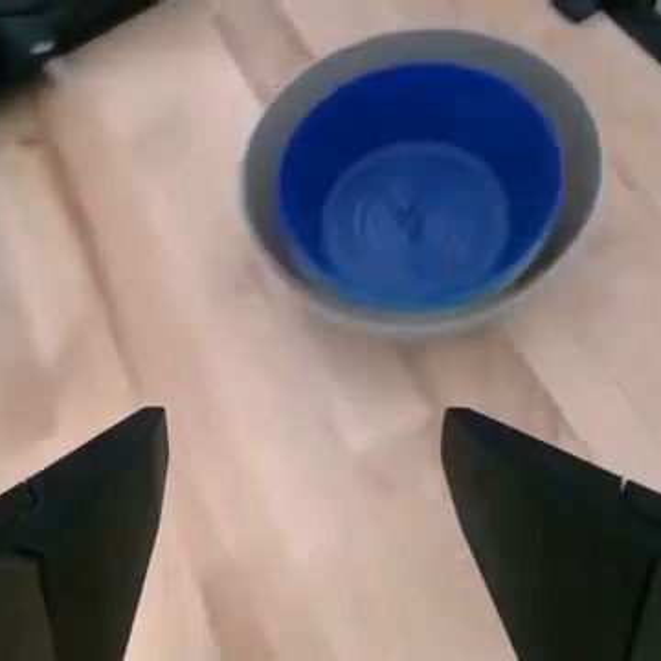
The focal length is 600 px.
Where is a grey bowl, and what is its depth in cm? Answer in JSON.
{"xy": [259, 175], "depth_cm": 28.0}
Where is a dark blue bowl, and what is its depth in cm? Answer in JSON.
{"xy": [419, 175], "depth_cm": 29.5}
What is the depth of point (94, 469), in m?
0.079
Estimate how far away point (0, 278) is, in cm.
37.1
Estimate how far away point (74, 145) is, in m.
0.395
